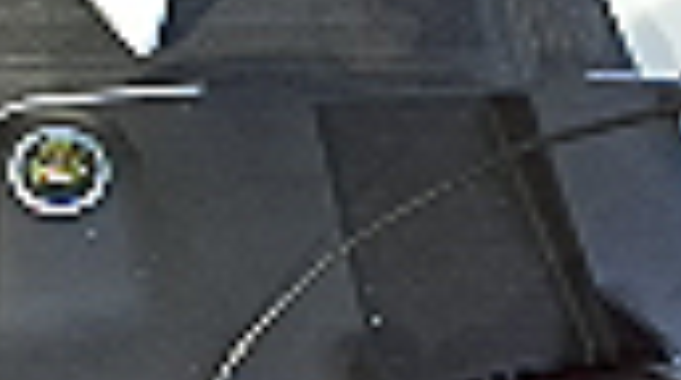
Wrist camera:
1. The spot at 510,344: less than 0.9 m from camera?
Yes.
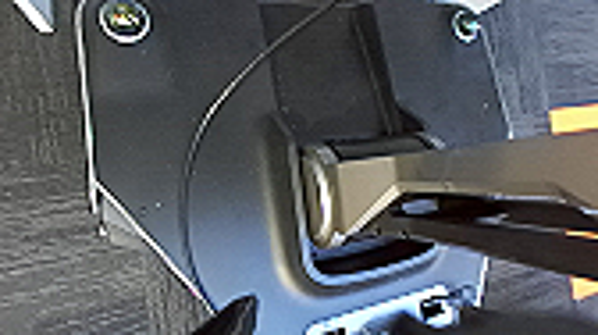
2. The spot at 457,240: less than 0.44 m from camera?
Yes.
